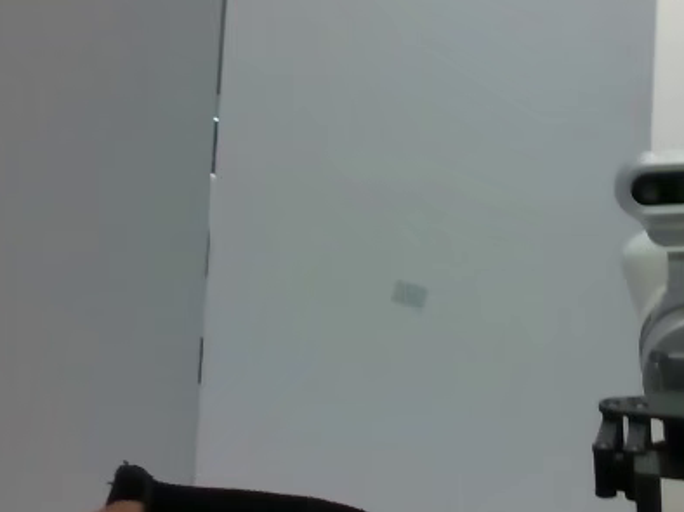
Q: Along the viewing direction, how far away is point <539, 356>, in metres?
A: Roughly 0.998 m
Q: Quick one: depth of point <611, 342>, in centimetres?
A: Roughly 98.6 cm
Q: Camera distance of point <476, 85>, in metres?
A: Roughly 1.018 m
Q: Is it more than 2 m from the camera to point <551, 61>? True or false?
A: False
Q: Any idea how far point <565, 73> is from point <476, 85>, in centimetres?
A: Roughly 8.3 cm
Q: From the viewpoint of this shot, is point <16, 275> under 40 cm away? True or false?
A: False
